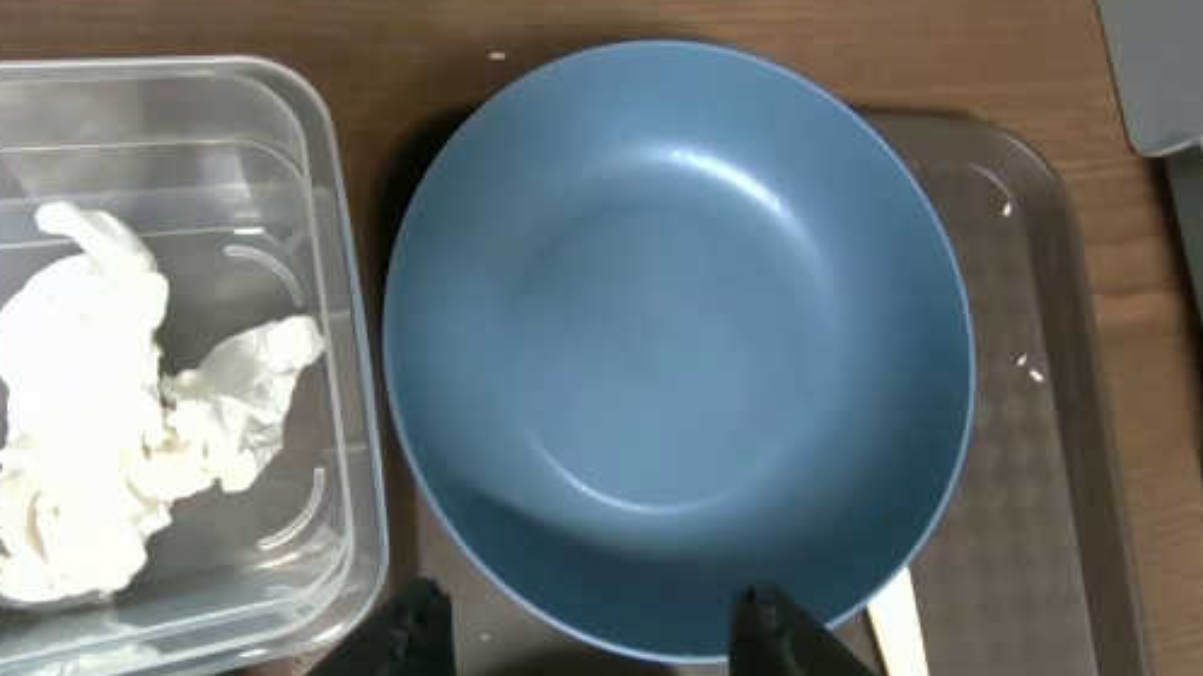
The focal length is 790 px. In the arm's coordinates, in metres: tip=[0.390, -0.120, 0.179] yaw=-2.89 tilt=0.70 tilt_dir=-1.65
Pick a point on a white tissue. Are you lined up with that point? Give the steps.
White tissue: at (117, 447)
Going straight down, the gripper lands at: (461, 551)
Gap right in the picture ≈ -0.092 m
Gap up in the picture ≈ 0.027 m
Picture right, in the arm's axes = (cos(yaw), sin(yaw)) = (cos(-2.89), sin(-2.89)) = (-0.969, -0.249)
Picture up, in the arm's axes = (-sin(yaw), cos(yaw)) = (0.249, -0.969)
Move = gap right × picture right + gap up × picture up = -0.092 × (-0.969, -0.249) + 0.027 × (0.249, -0.969) = (0.096, -0.003) m
New position = tip + move = (0.390, -0.120) + (0.096, -0.003) = (0.486, -0.123) m
Length of the move = √(0.096² + (-0.003)²) = 0.096 m
Lined up (within 0.02 m)? 0.096 ≥ 0.02, so no
